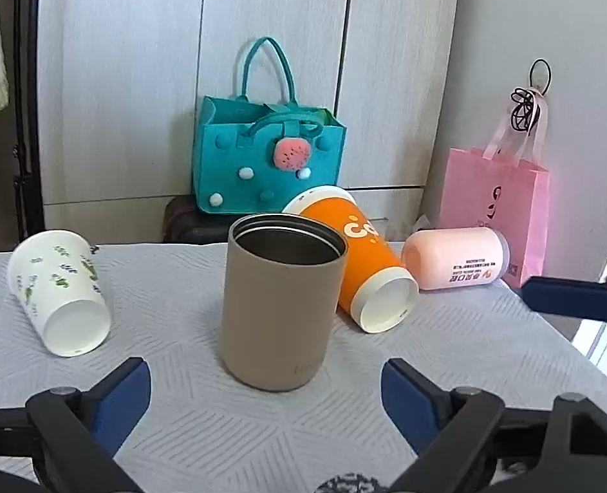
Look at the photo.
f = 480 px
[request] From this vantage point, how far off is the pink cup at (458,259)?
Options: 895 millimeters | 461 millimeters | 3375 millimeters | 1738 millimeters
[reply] 461 millimeters
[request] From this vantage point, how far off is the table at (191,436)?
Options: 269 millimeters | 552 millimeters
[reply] 269 millimeters
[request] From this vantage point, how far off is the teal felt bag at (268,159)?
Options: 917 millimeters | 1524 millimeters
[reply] 917 millimeters
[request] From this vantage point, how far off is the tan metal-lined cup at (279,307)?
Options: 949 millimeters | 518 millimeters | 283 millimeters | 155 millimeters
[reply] 283 millimeters
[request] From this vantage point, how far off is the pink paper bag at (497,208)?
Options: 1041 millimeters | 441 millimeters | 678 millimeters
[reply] 1041 millimeters
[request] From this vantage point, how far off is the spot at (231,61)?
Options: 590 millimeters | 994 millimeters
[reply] 994 millimeters
